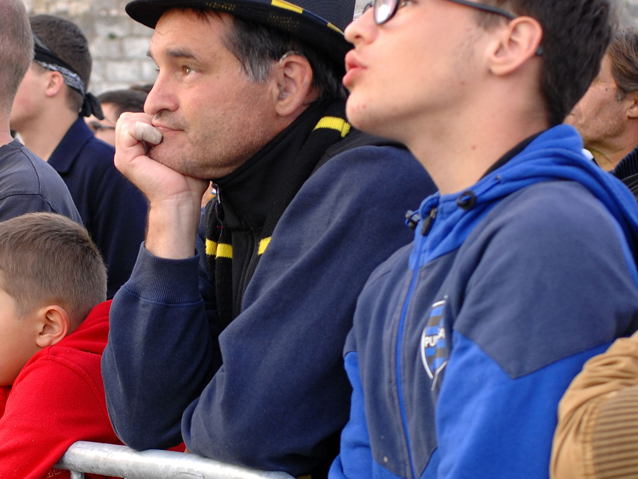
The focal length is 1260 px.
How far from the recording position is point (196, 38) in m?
2.44

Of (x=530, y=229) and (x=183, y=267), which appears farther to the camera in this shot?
(x=183, y=267)

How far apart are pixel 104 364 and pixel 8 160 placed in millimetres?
1100

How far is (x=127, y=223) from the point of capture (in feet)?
14.9

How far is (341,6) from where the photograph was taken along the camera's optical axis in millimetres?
2510

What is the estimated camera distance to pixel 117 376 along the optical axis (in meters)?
2.23

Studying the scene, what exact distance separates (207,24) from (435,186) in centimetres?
64

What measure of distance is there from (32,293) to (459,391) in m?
1.28

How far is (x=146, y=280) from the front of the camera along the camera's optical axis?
2.22m

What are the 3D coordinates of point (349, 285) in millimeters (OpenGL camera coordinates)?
(49, -76, -2052)

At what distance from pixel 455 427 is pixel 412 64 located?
1.89ft

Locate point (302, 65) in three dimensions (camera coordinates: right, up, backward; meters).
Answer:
(-0.03, 0.33, -2.45)

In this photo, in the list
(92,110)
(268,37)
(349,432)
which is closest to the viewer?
(349,432)

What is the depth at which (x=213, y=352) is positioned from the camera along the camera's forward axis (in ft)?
7.53

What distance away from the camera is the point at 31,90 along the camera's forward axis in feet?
15.7

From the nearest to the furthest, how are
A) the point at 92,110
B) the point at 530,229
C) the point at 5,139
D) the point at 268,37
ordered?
the point at 530,229, the point at 268,37, the point at 5,139, the point at 92,110

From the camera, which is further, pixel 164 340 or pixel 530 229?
pixel 164 340

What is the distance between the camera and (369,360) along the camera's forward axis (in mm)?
1862

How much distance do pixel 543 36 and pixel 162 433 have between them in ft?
3.10

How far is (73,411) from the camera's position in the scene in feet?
7.99

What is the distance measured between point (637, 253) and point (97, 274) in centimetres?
126

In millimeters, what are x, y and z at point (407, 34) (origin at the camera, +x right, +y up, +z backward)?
(130, 303, -1908)

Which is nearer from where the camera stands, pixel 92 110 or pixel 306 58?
pixel 306 58
